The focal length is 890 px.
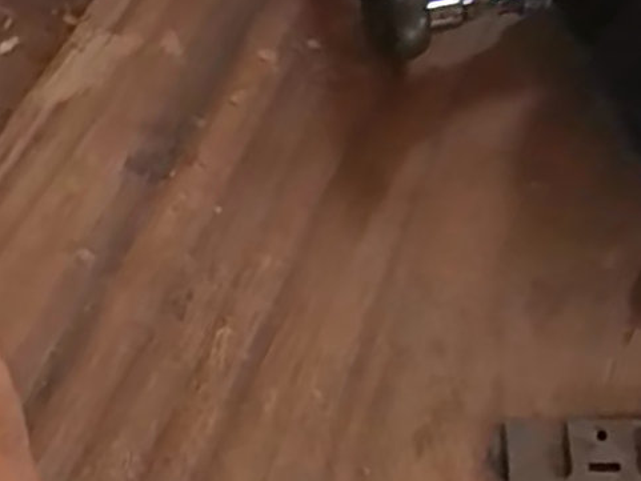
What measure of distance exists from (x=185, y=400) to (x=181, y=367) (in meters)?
0.010

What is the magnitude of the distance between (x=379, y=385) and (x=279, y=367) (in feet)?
0.102

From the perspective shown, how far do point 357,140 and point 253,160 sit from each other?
3.7 centimetres

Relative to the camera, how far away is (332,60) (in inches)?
12.45

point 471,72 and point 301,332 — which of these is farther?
point 471,72

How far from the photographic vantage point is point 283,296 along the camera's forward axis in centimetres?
28.6

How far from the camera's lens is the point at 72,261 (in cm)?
29.0

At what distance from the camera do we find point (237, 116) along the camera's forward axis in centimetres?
30.6

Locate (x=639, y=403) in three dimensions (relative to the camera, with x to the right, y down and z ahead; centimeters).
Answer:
(9.8, 5.0, 27.4)

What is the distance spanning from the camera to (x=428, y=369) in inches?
10.99

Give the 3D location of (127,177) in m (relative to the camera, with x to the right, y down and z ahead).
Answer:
(-0.064, -0.021, 0.298)

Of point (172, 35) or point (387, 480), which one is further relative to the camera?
point (172, 35)

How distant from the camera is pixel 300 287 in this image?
287 mm

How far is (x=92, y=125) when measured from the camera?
0.996 ft

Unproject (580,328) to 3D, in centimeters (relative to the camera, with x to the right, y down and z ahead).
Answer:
(8.4, 2.8, 28.6)

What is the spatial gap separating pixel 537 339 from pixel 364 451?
0.066 meters

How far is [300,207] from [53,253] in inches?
3.15

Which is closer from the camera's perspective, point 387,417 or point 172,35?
point 387,417

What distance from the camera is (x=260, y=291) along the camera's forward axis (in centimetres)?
28.8

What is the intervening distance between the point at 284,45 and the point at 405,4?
0.047 metres

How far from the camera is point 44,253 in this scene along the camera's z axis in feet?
0.956
